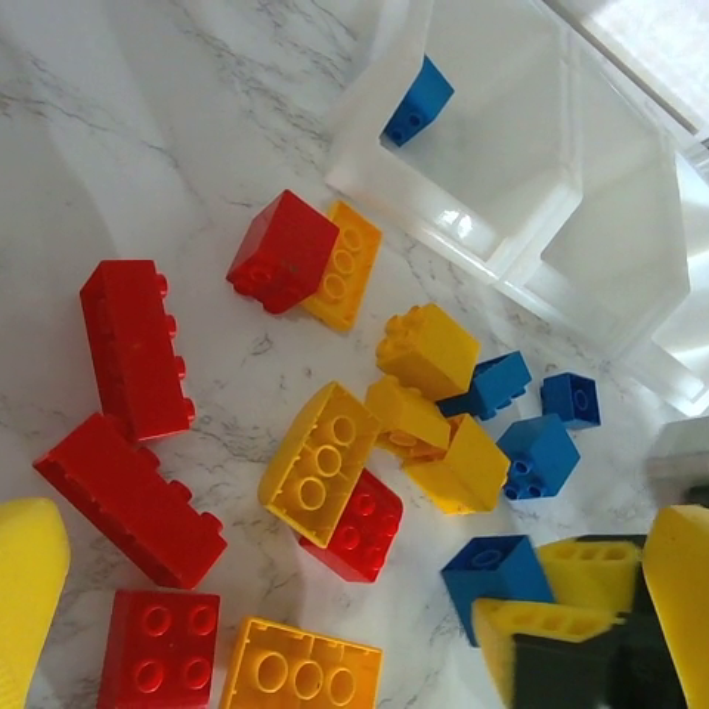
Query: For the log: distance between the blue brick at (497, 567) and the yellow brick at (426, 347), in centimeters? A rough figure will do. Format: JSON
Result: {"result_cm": 10}
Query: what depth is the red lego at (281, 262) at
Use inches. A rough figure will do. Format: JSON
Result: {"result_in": 10}
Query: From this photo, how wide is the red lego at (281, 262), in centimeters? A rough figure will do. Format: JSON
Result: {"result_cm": 4}
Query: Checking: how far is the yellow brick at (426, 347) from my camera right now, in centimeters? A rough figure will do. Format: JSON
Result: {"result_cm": 28}
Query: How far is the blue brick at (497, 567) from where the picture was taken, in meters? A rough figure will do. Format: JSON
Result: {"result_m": 0.25}
